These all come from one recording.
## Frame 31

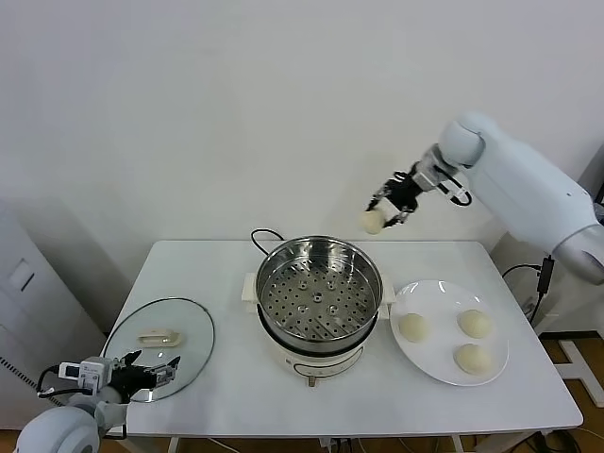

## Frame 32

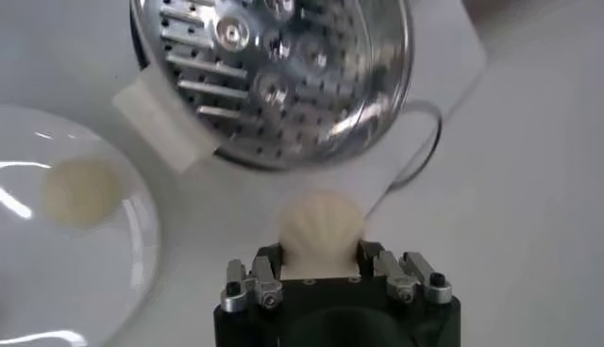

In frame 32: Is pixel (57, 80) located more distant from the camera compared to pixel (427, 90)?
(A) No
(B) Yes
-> (A)
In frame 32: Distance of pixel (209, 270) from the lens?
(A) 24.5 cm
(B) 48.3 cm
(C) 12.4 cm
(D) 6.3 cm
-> (B)
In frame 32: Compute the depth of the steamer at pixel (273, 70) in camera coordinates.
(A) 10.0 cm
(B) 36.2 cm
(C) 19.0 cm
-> (B)
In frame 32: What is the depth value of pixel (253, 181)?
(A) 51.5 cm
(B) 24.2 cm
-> (A)
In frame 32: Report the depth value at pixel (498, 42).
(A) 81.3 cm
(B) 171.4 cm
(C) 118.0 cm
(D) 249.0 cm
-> (A)
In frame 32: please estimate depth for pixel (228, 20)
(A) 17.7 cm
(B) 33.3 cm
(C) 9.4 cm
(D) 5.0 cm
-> (B)
